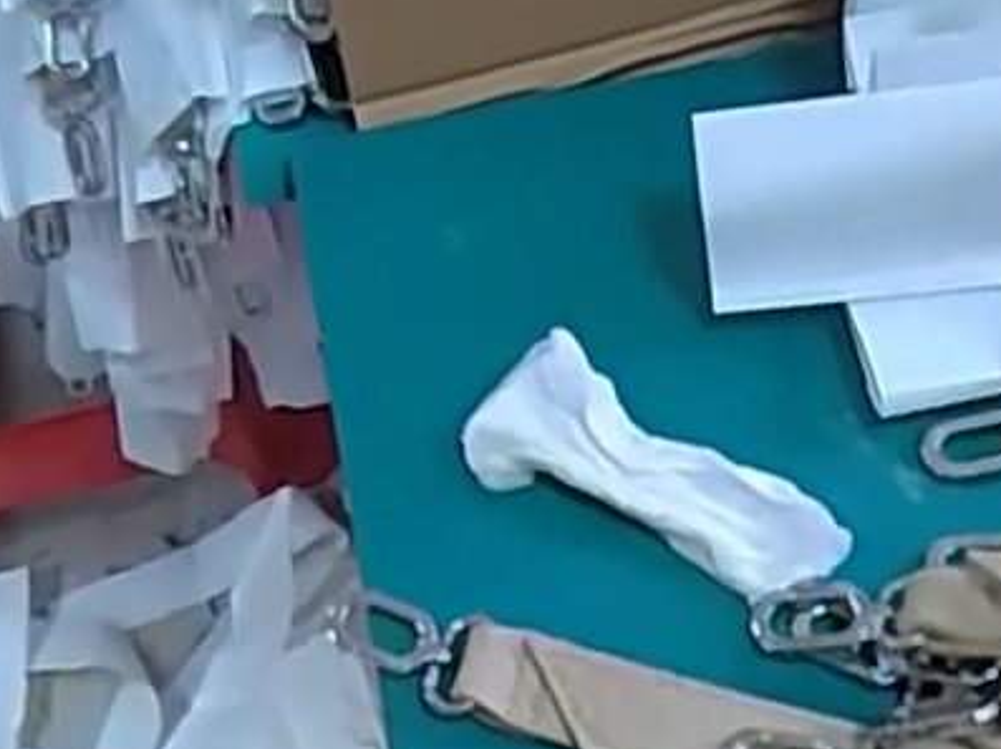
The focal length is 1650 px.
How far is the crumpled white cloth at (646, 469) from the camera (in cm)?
42.0
